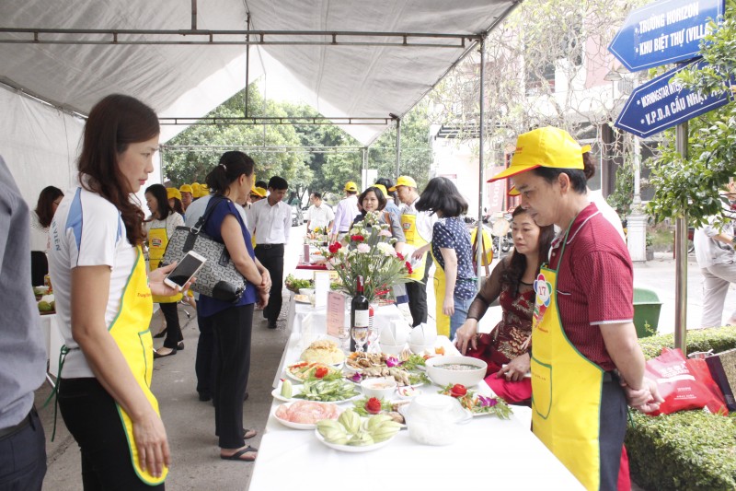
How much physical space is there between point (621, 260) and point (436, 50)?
414 centimetres

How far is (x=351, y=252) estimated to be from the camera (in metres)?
2.87

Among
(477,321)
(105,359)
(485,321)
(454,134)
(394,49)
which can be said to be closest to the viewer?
(105,359)

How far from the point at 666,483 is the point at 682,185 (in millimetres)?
1472

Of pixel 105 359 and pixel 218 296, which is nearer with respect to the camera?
pixel 105 359

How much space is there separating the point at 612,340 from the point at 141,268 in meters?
1.37

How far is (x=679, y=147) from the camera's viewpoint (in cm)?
304

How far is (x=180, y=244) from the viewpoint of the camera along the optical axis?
2.93 metres

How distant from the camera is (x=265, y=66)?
450 inches

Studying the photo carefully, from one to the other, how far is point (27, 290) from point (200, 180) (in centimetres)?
2369

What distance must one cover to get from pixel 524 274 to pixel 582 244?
938mm

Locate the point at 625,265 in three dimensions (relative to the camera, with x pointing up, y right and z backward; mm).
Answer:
(-62, 783, -1668)

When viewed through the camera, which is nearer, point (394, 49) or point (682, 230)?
point (682, 230)

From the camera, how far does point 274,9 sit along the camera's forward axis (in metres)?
5.84

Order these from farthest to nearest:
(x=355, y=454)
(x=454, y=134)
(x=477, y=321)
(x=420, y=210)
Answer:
(x=454, y=134)
(x=420, y=210)
(x=477, y=321)
(x=355, y=454)

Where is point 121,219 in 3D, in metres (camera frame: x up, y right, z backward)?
(0.07, -0.66, -1.46)

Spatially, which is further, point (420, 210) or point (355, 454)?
point (420, 210)

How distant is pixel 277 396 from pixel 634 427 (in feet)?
6.44

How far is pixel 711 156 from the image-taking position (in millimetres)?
2676

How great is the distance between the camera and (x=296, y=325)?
320 centimetres

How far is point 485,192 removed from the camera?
70.2 feet

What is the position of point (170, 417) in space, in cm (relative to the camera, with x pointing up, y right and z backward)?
(-123, -141, -392)

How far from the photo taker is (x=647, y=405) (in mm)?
1828
